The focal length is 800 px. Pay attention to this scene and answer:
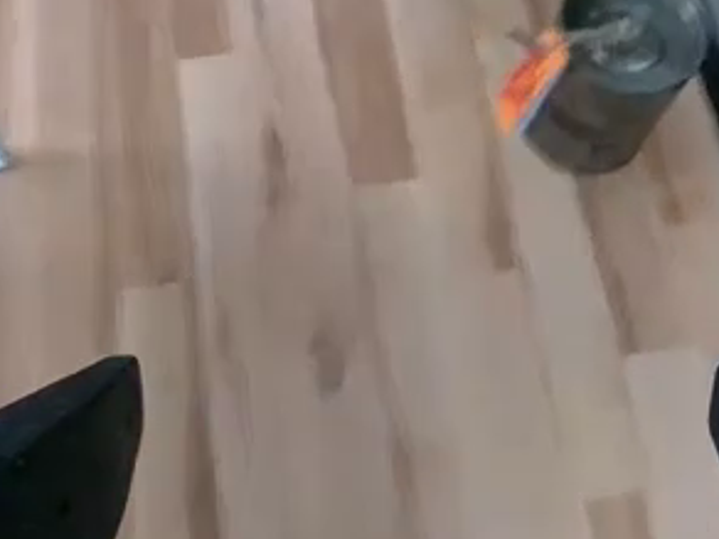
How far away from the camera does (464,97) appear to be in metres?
0.49

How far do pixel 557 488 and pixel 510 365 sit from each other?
6.7 centimetres

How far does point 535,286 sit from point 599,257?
1.65 inches

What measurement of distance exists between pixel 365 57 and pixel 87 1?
18.2 cm

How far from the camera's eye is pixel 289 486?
0.40 metres

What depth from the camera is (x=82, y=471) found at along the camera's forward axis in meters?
0.09

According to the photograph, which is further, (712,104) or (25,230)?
(712,104)

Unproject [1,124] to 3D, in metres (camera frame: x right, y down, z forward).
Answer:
(-0.214, -0.087, 0.475)

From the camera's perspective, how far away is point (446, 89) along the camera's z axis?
48.8 cm

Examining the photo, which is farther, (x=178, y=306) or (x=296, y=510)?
(x=178, y=306)

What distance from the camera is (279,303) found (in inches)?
17.26

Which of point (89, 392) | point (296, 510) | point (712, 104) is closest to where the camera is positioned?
point (89, 392)

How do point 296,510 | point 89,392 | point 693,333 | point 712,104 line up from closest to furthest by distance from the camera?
1. point 89,392
2. point 296,510
3. point 693,333
4. point 712,104

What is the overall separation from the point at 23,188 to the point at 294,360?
0.19m

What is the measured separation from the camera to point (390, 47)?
498 millimetres

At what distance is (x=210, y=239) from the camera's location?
0.45 m

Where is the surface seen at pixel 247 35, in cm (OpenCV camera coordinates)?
(-7.0, -14.6, 49.9)

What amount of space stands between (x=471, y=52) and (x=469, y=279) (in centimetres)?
15.0

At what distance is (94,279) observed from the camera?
1.447ft

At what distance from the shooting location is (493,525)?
0.40 metres

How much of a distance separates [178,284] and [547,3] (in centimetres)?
29.4

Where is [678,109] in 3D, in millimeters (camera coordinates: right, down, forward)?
(195, -98, 487)

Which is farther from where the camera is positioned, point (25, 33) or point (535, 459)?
point (25, 33)
